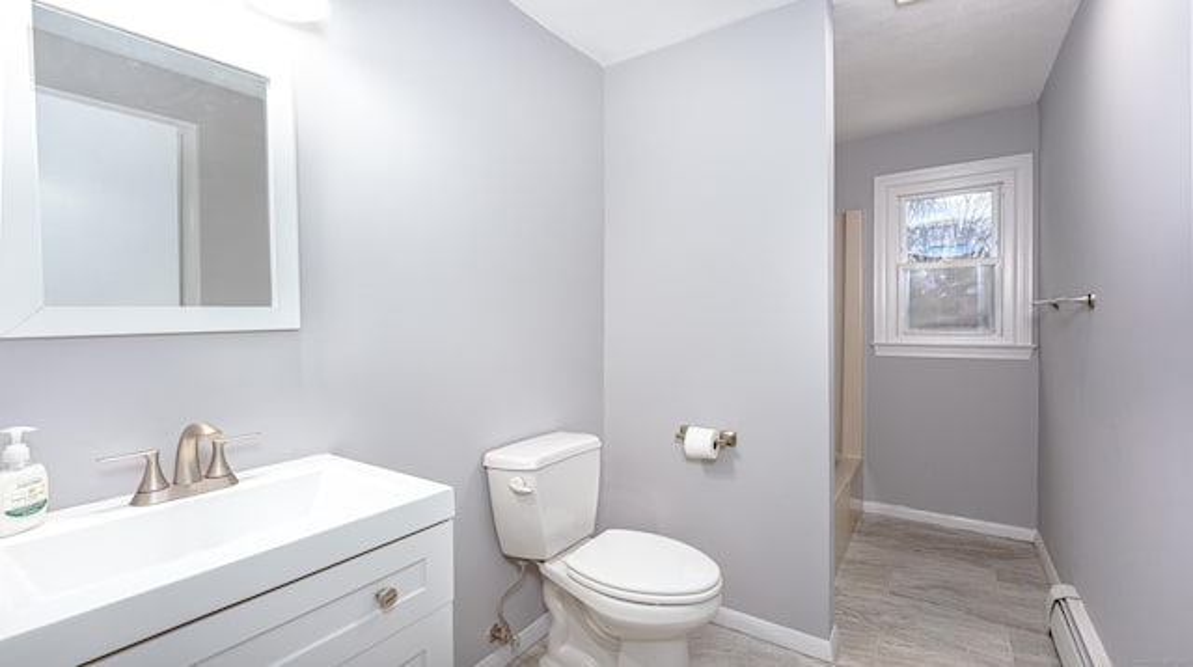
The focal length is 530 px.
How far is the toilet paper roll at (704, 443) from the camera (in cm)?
203.4
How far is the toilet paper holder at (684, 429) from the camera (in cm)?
203.3
